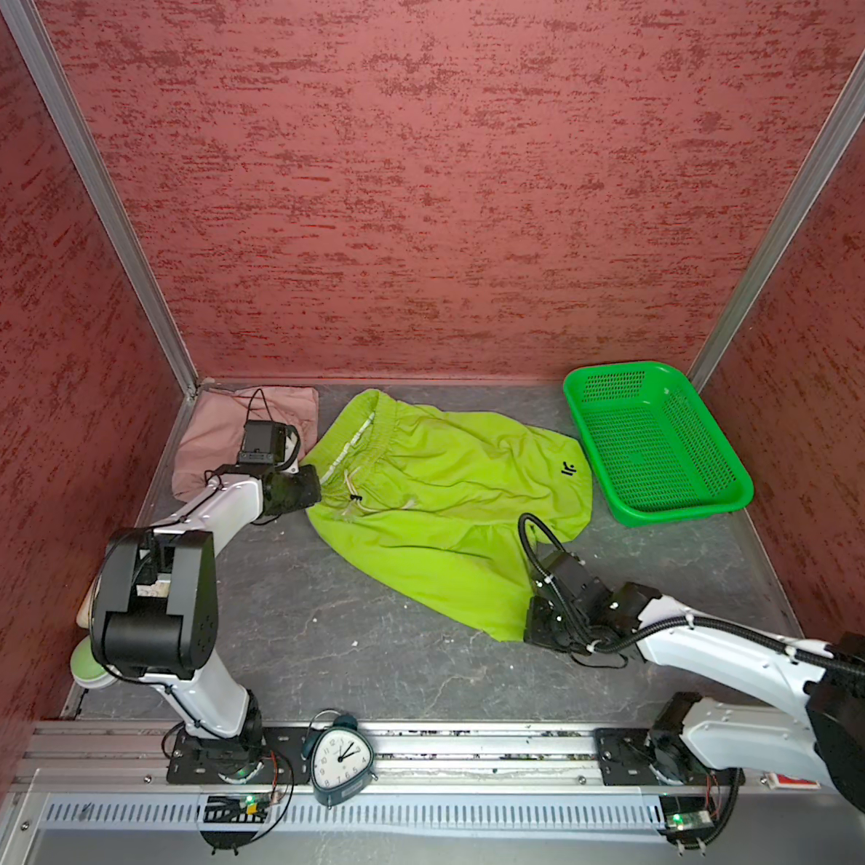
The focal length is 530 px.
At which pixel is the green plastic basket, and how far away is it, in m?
(655, 453), 1.107 m
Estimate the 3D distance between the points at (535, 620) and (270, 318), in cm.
79.5
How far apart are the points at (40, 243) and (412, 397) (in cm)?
71.7
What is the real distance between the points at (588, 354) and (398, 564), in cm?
65.4
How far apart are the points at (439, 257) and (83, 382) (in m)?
0.66
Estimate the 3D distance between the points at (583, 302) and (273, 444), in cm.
69.7
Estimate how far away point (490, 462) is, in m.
1.05
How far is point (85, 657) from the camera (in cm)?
82.4
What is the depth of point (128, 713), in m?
0.79
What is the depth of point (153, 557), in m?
0.52
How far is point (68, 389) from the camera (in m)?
0.84
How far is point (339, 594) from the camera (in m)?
0.92
